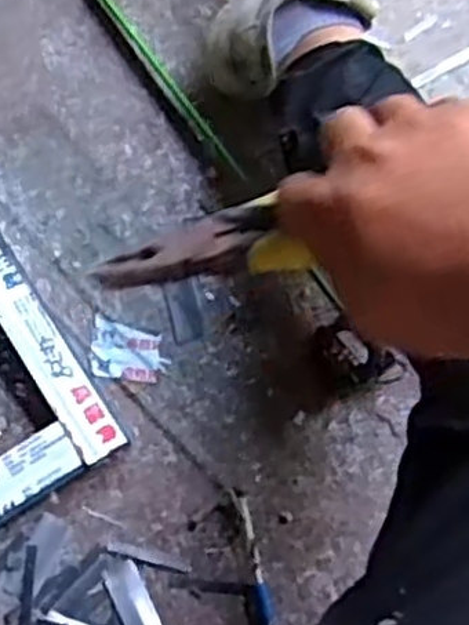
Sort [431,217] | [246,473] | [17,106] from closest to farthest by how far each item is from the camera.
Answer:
[431,217], [246,473], [17,106]

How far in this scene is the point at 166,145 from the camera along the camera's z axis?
99.3 centimetres

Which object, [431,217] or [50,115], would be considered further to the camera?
[50,115]

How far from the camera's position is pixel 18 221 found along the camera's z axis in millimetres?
946

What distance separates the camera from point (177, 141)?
99.8 cm

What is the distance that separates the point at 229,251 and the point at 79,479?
48.0 cm

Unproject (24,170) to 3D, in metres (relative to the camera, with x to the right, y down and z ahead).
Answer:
(-0.220, -0.149, 0.968)

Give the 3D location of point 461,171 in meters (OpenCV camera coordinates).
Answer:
(0.088, -0.055, 0.374)

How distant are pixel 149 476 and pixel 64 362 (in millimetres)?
135

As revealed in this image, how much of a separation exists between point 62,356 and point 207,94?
1.126ft

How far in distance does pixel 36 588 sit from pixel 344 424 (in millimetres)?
326

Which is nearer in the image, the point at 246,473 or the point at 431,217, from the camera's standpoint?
the point at 431,217

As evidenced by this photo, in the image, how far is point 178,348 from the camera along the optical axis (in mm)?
912

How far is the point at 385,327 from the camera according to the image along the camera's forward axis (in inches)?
15.41

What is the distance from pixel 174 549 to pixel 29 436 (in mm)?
169

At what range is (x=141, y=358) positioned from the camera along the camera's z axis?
2.985ft

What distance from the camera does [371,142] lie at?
0.391 metres

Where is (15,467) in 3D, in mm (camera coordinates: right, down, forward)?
(-199, 141, 838)

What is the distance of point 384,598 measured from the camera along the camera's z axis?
0.554 m

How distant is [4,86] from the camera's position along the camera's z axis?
1.001m

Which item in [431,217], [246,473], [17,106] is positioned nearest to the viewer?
[431,217]

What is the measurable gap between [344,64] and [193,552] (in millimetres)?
467

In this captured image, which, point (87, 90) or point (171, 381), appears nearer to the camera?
point (171, 381)
